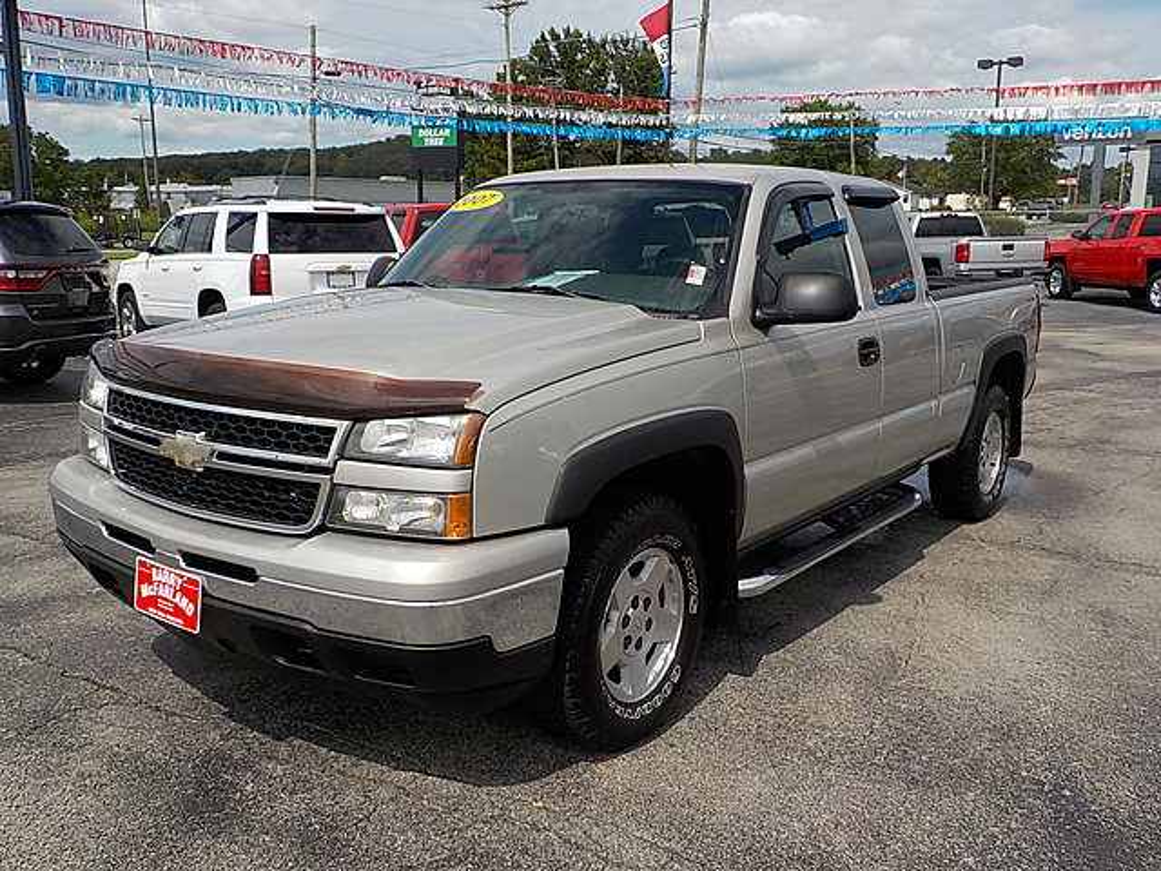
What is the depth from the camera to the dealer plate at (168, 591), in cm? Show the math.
Edges: (133, 584), (202, 608)
Actual size across the view ≈ 19.9 cm
Apparent size = √((202 − 133)² + (608 − 584)²) = 73 px
Focal length ≈ 1010 px
Distance = focal length × actual size / apparent size = 1010 × 19.9 / 73 = 275.3 cm
